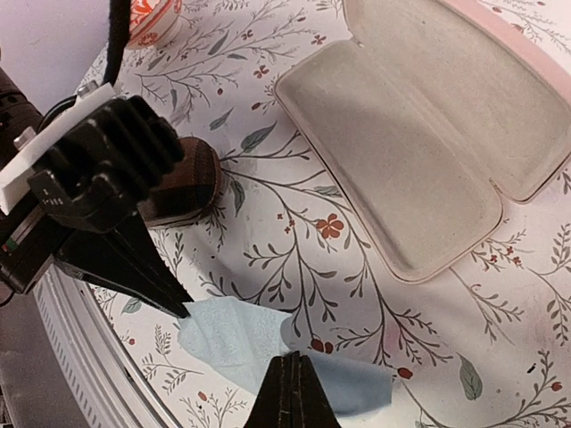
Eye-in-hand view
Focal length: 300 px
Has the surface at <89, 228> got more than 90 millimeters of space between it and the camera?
No.
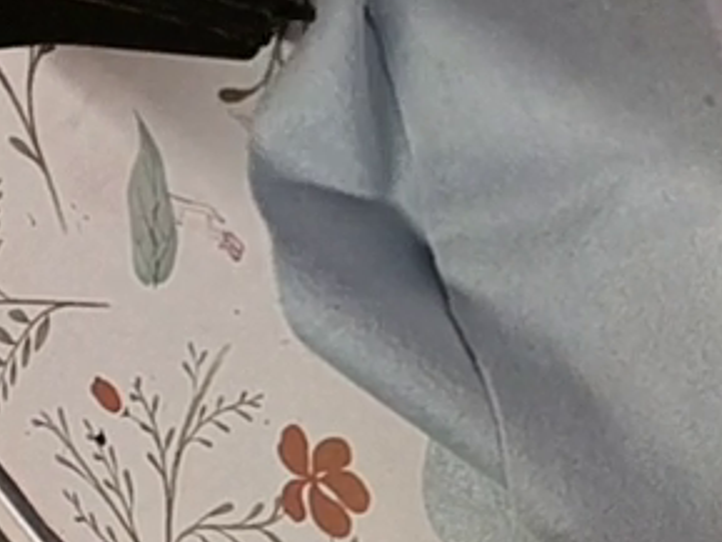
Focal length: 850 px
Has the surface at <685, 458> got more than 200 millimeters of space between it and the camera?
No.
